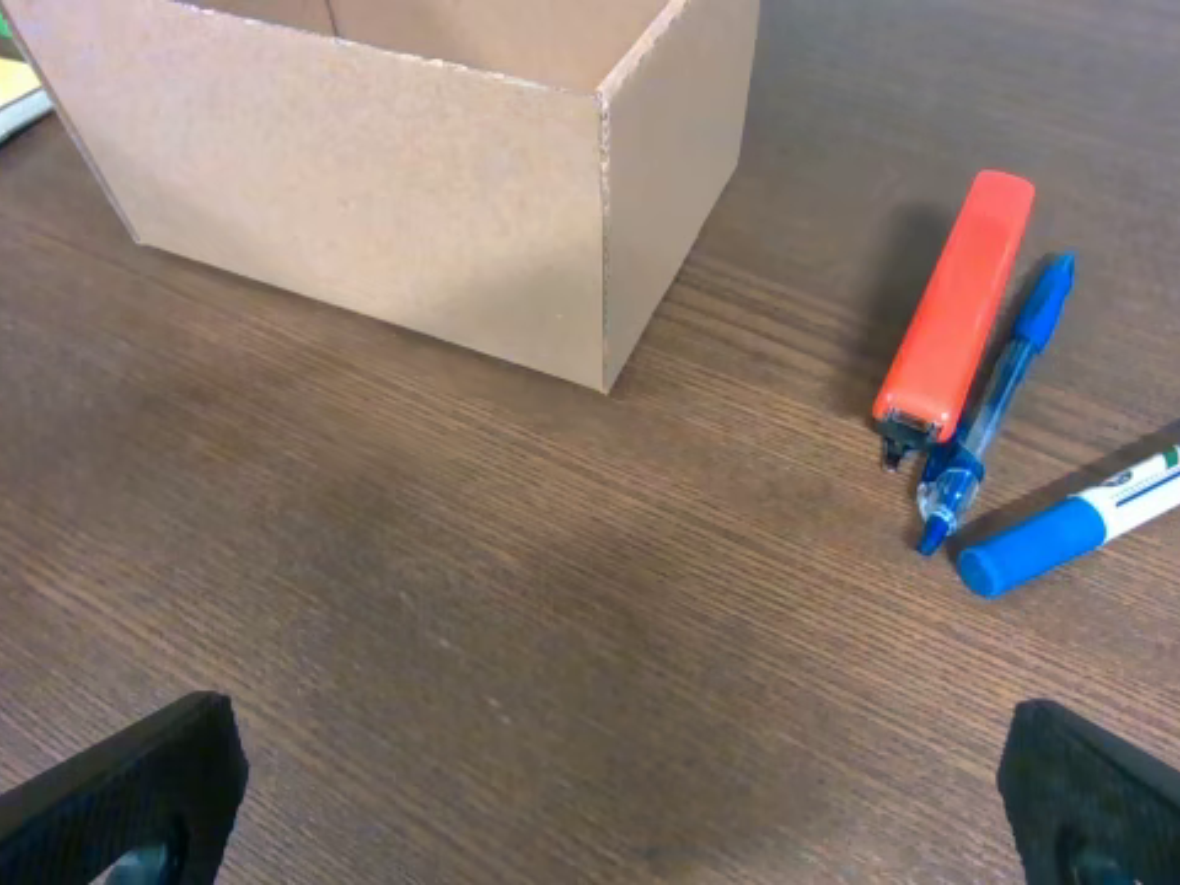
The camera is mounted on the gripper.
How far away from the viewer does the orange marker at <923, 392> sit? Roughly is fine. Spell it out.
Two hundred twenty-two millimetres.
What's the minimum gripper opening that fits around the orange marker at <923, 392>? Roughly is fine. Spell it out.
Twenty-one millimetres.
